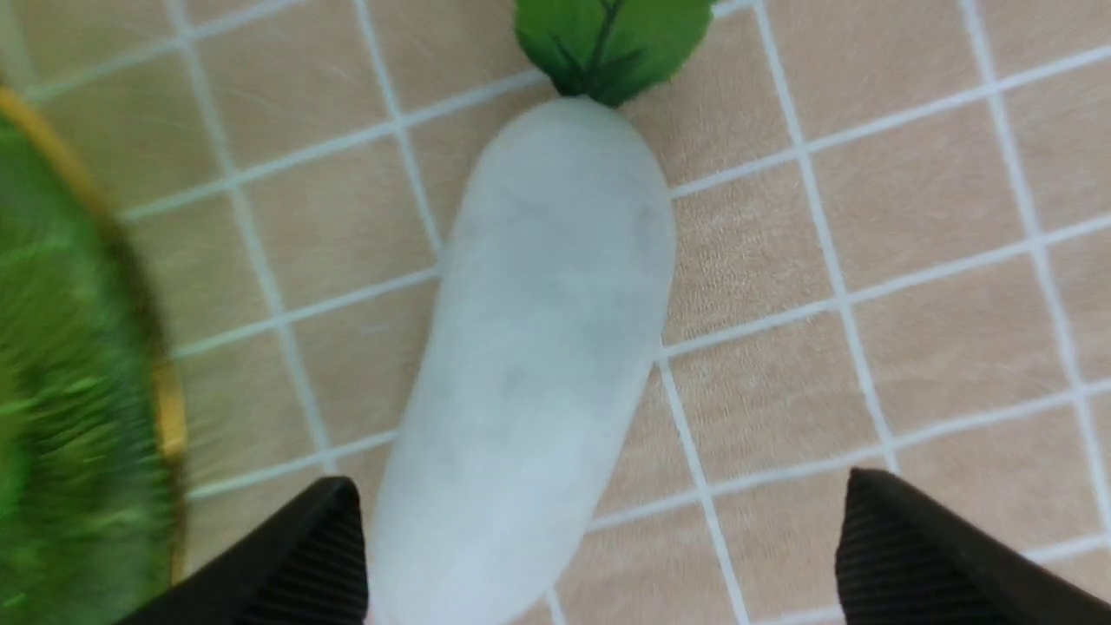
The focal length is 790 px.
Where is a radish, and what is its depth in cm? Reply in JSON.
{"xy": [542, 350], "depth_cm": 14.7}
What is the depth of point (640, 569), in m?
0.206
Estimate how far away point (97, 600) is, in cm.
21.1
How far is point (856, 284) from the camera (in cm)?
19.4
